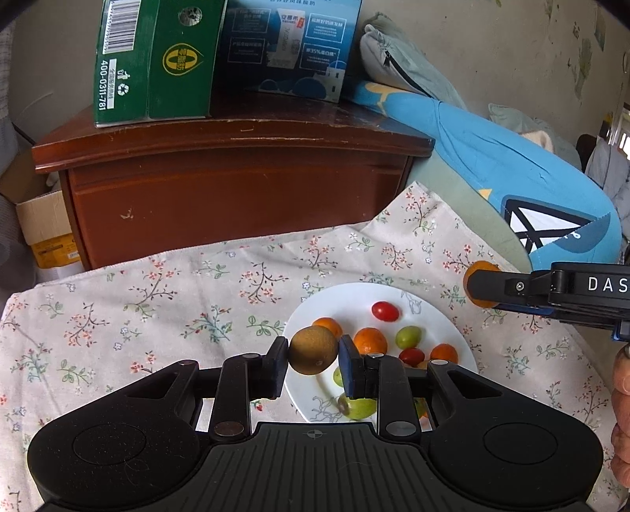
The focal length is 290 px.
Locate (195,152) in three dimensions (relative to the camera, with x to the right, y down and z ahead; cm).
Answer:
(-11.8, -11.8, 25.6)

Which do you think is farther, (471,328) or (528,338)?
(471,328)

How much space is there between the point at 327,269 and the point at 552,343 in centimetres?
29.8

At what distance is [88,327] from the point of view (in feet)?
0.752

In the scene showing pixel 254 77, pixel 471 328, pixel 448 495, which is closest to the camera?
pixel 448 495

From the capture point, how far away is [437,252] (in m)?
0.387

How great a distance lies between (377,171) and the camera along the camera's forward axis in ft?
1.258

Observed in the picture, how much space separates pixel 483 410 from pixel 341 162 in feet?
1.095

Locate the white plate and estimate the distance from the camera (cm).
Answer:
[347,299], 32.0 cm

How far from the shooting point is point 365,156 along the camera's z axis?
0.358 meters

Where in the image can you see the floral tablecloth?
[158, 299]

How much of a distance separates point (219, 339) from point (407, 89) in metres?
0.479

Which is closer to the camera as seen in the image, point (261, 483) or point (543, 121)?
point (261, 483)

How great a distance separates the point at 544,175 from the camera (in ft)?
0.790

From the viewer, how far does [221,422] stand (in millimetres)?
63

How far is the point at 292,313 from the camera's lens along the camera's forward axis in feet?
0.936

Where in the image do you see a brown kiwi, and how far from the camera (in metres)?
[313,349], 0.143 metres

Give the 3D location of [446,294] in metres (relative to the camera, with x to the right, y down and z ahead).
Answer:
(0.174, 0.030, 0.364)

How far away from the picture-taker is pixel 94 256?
270 millimetres

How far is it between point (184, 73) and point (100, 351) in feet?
0.867
